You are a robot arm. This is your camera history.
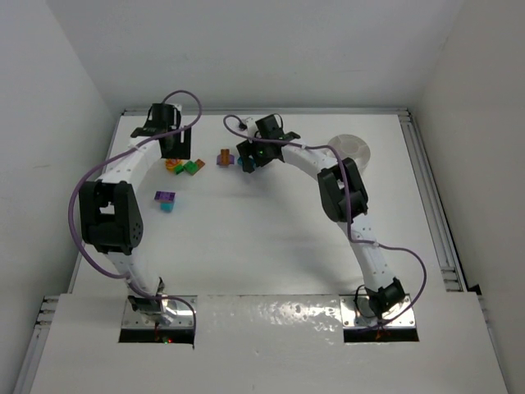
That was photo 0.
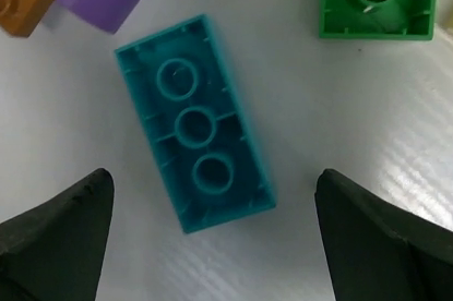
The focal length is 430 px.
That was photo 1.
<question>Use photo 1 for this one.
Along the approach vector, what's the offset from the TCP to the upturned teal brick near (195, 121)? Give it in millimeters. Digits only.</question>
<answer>9</answer>
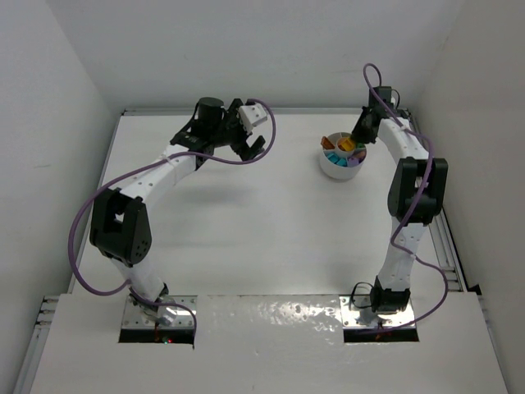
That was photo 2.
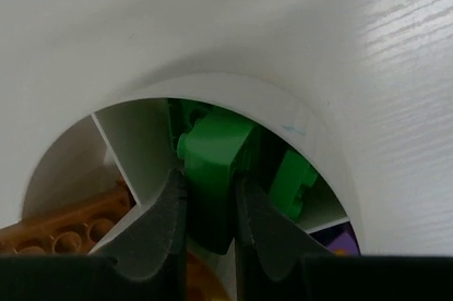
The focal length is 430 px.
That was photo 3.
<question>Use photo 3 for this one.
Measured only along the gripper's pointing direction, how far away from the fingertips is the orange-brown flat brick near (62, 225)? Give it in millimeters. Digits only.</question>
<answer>5</answer>
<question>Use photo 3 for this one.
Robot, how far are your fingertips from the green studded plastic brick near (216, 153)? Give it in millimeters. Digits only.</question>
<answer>20</answer>
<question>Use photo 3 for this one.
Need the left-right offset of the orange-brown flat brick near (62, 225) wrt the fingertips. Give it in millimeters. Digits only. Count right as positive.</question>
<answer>-65</answer>
